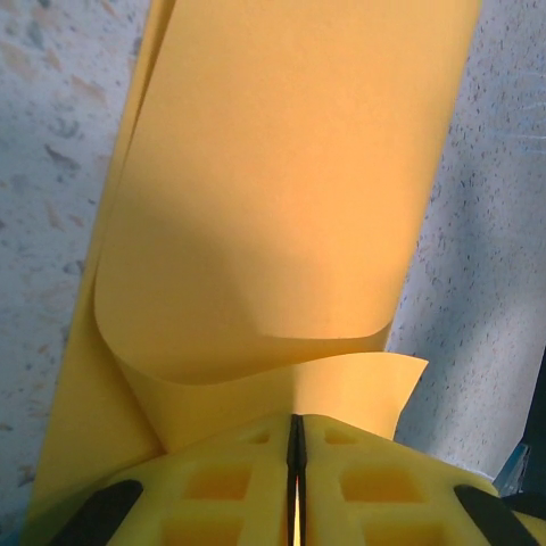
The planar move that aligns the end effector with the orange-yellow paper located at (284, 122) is three millimetres to the left and sixty-one millimetres up.
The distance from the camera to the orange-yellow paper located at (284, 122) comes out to seventy-six millimetres.
